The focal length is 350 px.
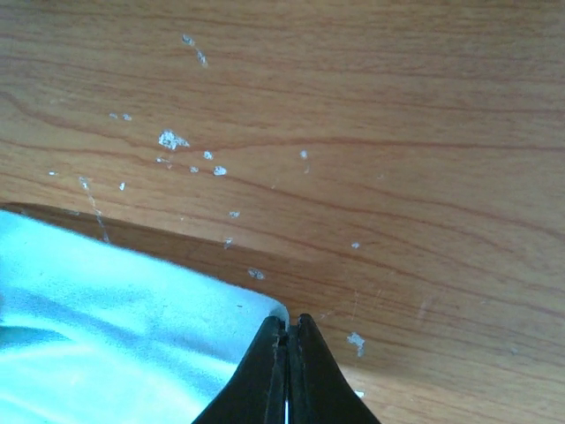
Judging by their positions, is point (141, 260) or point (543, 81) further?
point (141, 260)

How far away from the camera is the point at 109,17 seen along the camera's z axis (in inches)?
3.78

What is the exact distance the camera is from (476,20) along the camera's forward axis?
3.29 inches

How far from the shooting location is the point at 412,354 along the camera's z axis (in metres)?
0.099

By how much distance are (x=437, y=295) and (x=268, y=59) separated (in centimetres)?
7.9

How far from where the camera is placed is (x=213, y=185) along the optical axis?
0.325 feet

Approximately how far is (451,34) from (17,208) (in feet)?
0.447

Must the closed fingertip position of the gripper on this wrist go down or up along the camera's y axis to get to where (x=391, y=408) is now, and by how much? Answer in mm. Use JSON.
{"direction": "down", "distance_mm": 26}

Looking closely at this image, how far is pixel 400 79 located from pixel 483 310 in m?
0.066

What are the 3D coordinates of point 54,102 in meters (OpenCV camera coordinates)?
(-0.068, -0.032, 0.102)

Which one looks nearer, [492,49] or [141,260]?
[492,49]

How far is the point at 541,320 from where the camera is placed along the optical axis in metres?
0.092

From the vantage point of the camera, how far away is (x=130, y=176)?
4.03 inches

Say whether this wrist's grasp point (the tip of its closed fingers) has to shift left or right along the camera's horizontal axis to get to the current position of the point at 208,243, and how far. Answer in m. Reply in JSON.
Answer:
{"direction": "left", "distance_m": 0.023}

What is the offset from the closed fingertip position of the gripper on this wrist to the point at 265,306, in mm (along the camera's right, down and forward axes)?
(-6, -5, 4)

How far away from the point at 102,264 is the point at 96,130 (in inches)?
1.61

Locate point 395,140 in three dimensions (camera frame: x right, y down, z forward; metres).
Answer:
(0.030, -0.018, 0.090)

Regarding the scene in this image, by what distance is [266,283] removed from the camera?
0.101 m

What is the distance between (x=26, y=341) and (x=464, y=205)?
14.3cm

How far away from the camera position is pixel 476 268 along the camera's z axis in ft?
0.303

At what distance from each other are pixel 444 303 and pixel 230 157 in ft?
0.236

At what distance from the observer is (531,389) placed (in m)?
0.095

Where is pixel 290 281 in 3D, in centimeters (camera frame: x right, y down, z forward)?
(0.2, 2.1, 10.0)

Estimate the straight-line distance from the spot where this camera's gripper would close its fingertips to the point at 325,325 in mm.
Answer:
12
